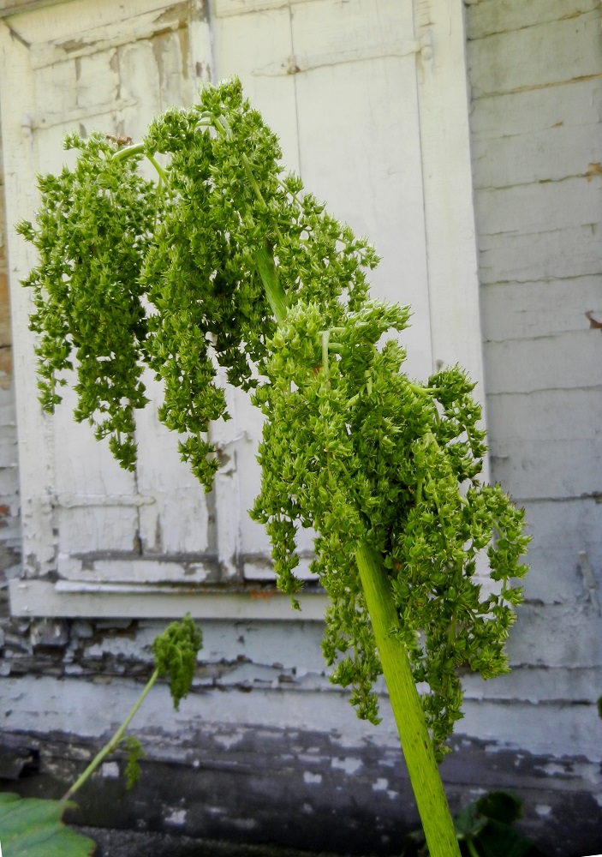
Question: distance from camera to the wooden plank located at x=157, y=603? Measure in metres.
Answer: Roughly 2.20 metres.

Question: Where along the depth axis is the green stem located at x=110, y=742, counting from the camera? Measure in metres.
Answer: Roughly 2.08 metres.

